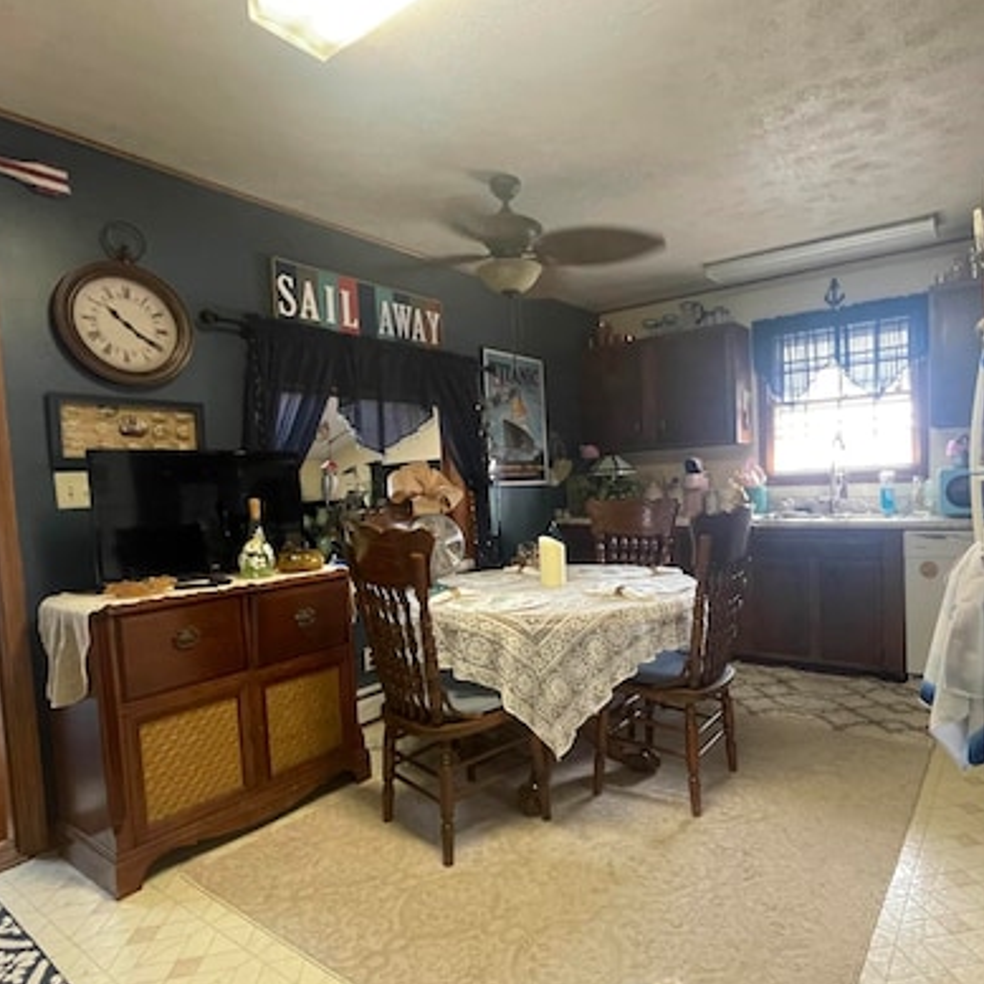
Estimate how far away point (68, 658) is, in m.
2.045
